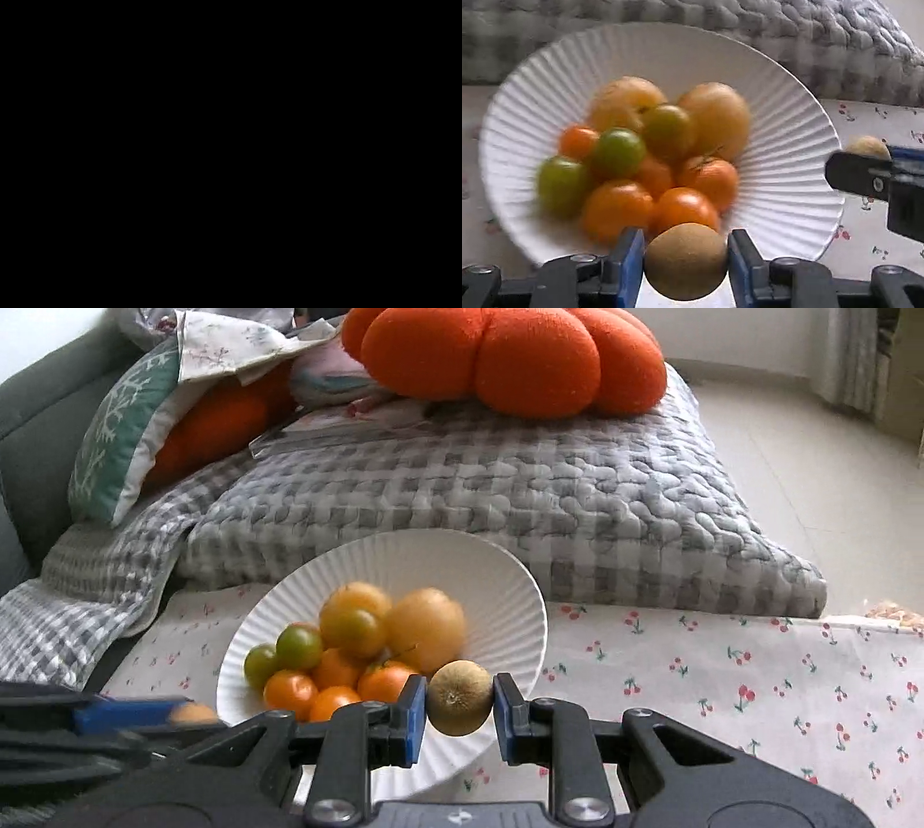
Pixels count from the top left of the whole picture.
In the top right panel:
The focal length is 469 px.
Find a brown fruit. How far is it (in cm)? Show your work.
Pixel: (684, 261)
Endpoints: (686, 224), (686, 301)
Size in the image = 301 - 224 = 77 px
True size: about 2.5 cm
Depth = focal length * true size / size in the image = 469 * 2.5 / 77 = 15.2 cm
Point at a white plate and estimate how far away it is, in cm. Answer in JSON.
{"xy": [808, 136], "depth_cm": 29.2}
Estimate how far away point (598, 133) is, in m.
0.267
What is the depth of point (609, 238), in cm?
22.5
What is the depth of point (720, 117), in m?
0.273
